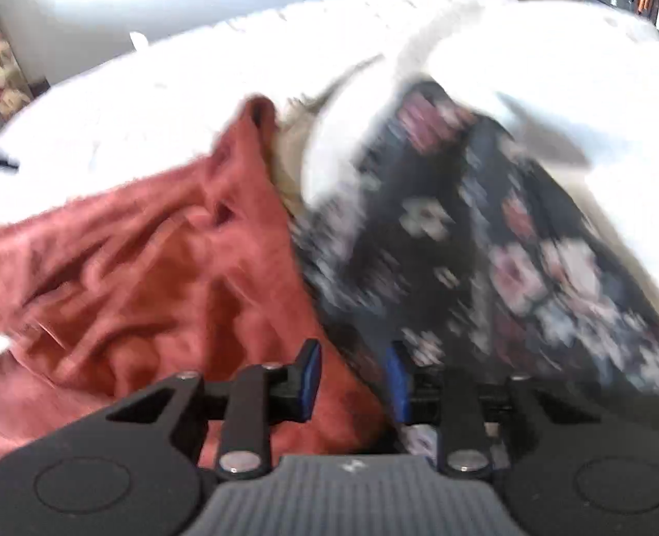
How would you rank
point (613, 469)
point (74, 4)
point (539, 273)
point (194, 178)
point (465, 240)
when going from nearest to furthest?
point (613, 469) → point (539, 273) → point (465, 240) → point (194, 178) → point (74, 4)

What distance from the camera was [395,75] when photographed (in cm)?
22.8

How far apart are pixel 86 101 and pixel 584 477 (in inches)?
42.19

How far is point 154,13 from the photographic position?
1.468 meters

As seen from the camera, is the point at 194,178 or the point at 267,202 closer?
the point at 267,202

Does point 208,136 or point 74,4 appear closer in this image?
point 208,136

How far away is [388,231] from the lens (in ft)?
0.554

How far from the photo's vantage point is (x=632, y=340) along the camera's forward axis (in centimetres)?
9.1

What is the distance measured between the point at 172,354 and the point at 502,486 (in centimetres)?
28.0

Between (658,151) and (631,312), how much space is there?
71 millimetres

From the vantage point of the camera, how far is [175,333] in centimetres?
30.0

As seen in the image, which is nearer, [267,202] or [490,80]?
[490,80]

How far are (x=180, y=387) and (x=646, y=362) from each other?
129mm

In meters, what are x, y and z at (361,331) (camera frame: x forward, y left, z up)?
(0.196, -0.016, -0.032)

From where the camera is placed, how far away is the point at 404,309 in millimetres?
171

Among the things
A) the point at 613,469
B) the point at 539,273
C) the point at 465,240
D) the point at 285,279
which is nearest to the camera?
the point at 613,469

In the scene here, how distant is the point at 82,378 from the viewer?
29.0cm

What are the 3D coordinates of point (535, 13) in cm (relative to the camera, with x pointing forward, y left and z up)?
(19.4, -13.7, 17.2)

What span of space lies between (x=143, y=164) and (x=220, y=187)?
0.860 ft

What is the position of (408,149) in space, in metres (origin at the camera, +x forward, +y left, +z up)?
(0.158, -0.033, 0.050)

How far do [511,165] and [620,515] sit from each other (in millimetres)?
124

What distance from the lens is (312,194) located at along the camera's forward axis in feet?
0.877

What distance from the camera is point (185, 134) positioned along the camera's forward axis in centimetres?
54.3
